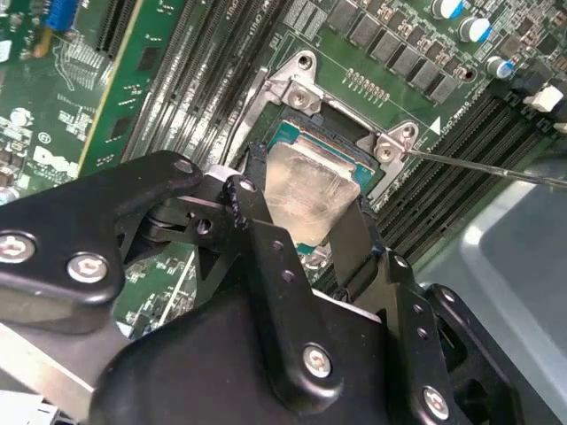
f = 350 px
The range from the camera to the cpu seen at (x=306, y=181) is 0.144 meters.
Along the camera's viewing axis, pixel (x=432, y=68) is 0.138 meters out.
In the comparison between pixel (x=38, y=157) and pixel (x=219, y=57), the closer to the camera is pixel (x=219, y=57).
